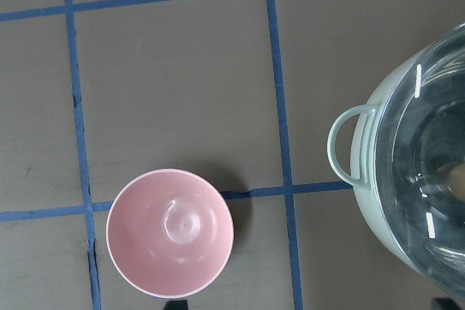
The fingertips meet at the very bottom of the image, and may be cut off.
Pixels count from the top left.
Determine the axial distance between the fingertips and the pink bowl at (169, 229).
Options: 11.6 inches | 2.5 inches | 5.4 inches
11.6 inches
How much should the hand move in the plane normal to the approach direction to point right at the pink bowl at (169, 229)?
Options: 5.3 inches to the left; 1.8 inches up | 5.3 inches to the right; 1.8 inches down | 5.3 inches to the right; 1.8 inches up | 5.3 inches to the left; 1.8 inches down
5.3 inches to the left; 1.8 inches down
